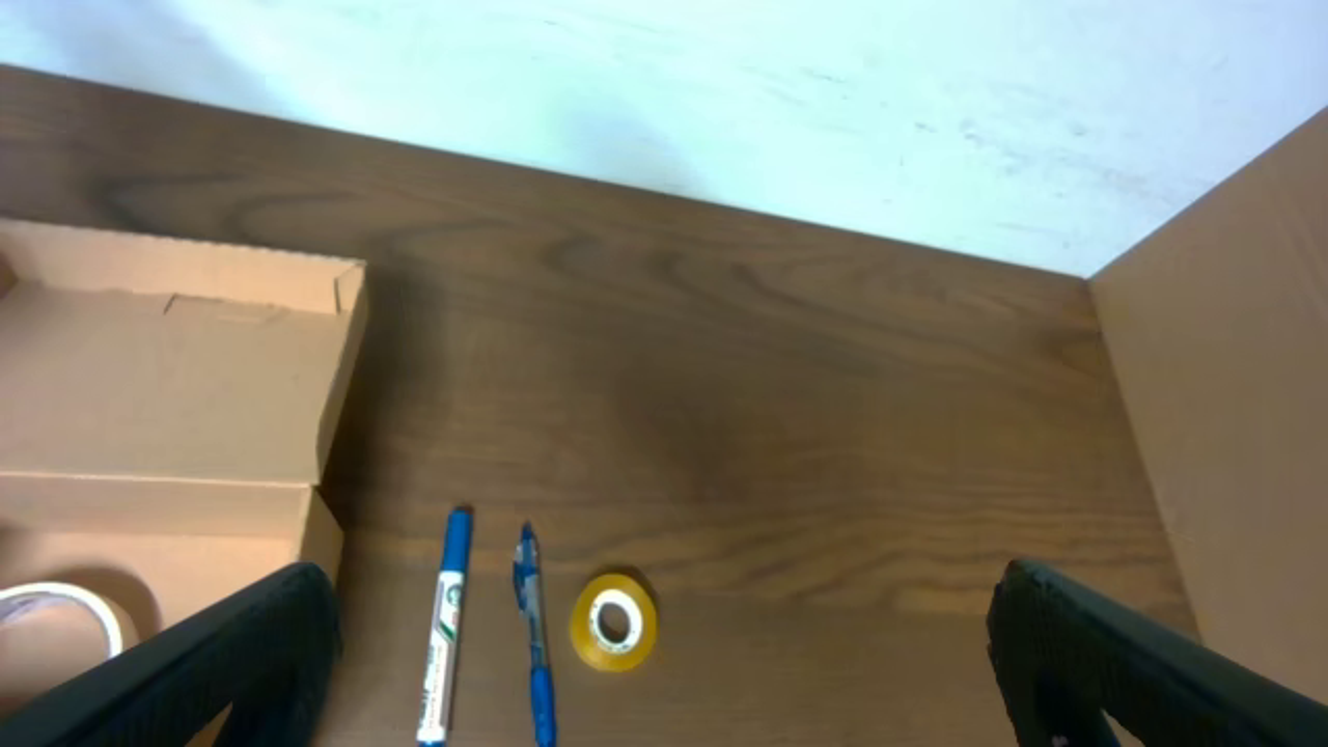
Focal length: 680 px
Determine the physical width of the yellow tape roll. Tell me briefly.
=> A gripper closing on the yellow tape roll needs an opening of about 0.054 m.
